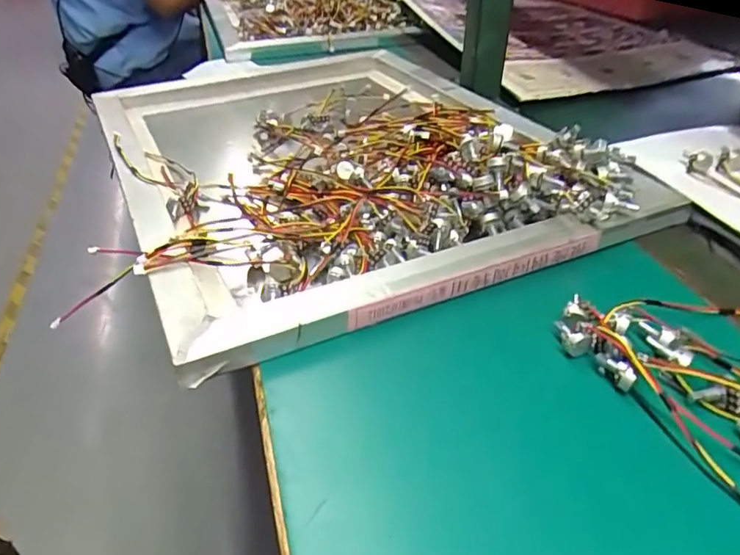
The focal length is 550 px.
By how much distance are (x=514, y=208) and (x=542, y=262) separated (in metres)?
0.054

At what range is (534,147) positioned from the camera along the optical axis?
1.631ft

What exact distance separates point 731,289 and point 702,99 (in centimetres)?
54.2

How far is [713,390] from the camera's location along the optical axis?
1.038 feet

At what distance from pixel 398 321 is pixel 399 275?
31 mm

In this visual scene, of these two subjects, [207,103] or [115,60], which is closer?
[207,103]

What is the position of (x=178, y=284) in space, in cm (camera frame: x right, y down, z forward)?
(-13.1, 0.5, 36.9)

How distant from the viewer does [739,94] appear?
0.830 meters

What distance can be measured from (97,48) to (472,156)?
1.322 meters

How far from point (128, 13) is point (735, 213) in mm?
1358

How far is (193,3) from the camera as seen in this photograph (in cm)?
128.8

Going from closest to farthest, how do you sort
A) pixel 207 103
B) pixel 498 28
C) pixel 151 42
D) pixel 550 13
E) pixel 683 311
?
pixel 683 311, pixel 498 28, pixel 207 103, pixel 550 13, pixel 151 42

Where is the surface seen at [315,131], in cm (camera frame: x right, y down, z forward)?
(-6.4, -16.7, 63.4)

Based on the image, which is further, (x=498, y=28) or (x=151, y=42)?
(x=151, y=42)

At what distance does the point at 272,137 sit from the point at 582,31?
0.721 metres

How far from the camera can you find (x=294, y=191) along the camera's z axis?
18.45 inches

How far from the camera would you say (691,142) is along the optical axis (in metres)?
0.579

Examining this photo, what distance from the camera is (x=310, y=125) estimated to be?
24.86 inches

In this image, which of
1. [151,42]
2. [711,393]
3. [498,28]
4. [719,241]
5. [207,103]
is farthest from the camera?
[151,42]

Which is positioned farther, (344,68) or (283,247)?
(344,68)

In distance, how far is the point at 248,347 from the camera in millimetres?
327

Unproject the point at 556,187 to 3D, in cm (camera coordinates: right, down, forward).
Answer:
(14.3, -6.9, 44.1)

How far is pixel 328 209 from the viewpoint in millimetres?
440
